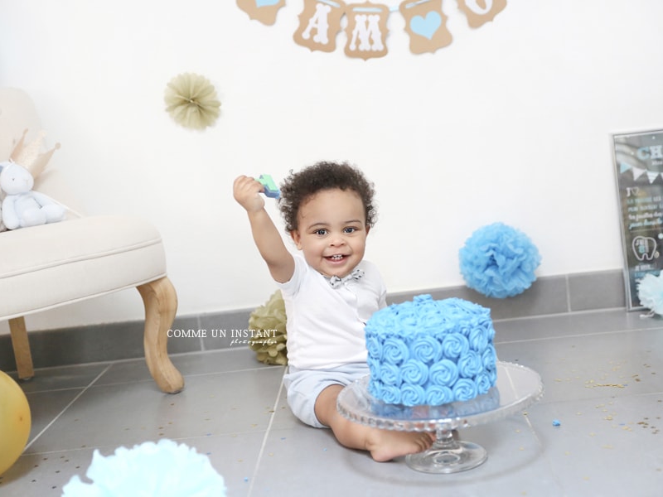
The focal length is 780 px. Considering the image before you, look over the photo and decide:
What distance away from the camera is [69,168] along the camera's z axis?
95.2 inches

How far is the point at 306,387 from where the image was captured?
1683 millimetres

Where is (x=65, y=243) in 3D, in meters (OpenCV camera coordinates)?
(-0.59, -0.01, 1.74)

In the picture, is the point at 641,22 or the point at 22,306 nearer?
the point at 22,306

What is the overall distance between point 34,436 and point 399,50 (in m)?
1.47

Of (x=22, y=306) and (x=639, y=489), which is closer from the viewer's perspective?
(x=639, y=489)

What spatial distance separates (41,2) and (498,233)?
154cm

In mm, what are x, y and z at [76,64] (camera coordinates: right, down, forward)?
(-777, -562, 2383)

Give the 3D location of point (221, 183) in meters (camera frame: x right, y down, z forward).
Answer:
(-0.34, -0.20, 2.41)

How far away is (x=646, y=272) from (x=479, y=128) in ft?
2.23

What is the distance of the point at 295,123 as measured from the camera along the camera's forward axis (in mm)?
2386

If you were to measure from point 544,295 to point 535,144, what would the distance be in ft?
1.55

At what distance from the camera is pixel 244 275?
8.06 feet

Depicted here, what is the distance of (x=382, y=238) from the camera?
2436 mm

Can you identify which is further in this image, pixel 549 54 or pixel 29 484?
pixel 549 54

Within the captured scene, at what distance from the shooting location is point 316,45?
2.35 m

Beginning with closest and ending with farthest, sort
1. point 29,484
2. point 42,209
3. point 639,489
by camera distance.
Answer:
point 639,489
point 29,484
point 42,209

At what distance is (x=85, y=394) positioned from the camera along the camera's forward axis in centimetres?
214

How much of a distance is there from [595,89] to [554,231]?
17.7 inches

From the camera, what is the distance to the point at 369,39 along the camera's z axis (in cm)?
234

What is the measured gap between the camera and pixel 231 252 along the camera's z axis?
2444 mm

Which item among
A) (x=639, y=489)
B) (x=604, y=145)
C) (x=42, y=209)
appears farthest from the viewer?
(x=604, y=145)

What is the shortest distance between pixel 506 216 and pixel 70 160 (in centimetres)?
136
